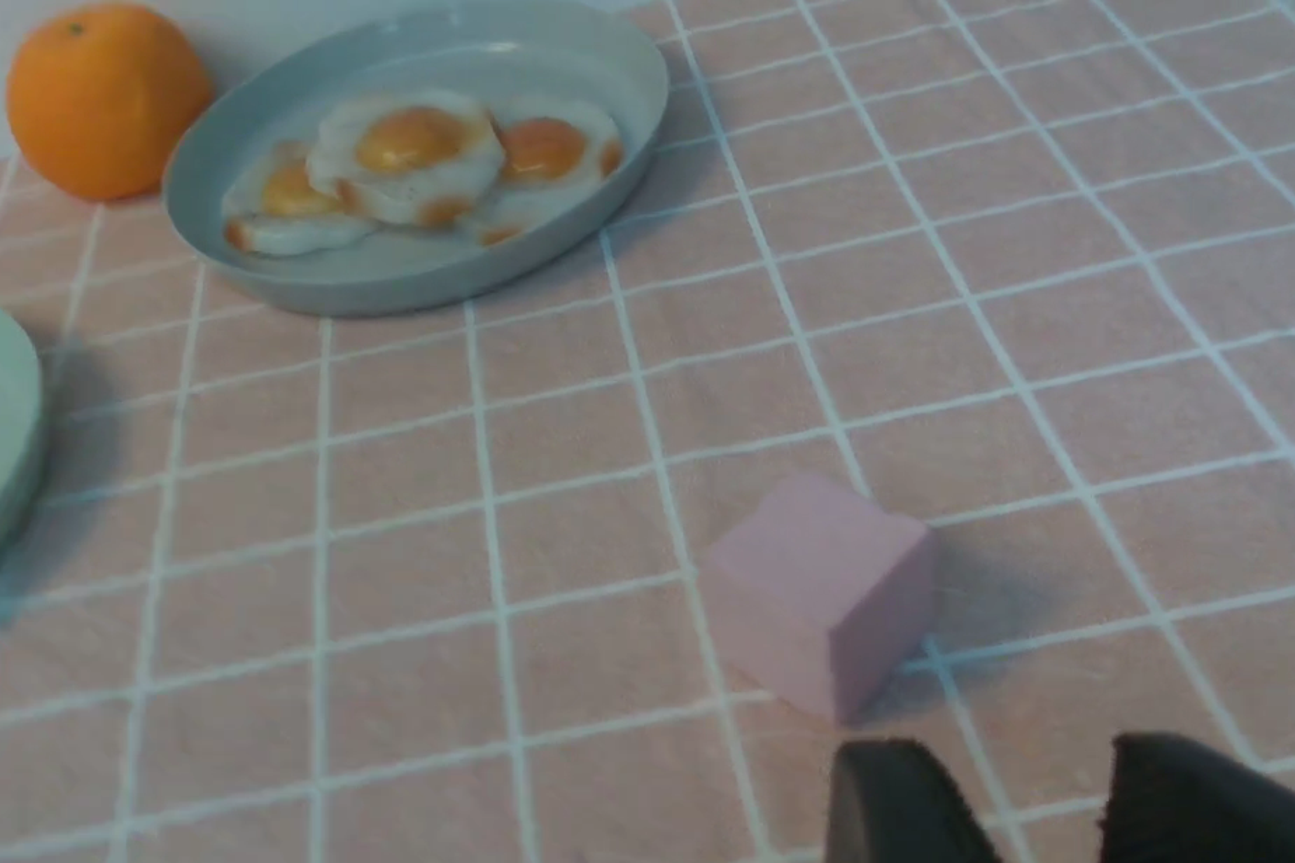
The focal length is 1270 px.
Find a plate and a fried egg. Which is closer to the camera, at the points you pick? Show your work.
Plate: at (497, 51), depth ≈ 51.9 cm
Fried egg: at (403, 156), depth ≈ 44.7 cm
Compare the depths: 44.7 < 51.9
Answer: fried egg
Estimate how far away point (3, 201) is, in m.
0.538
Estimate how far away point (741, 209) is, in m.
0.422
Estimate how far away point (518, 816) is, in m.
0.278
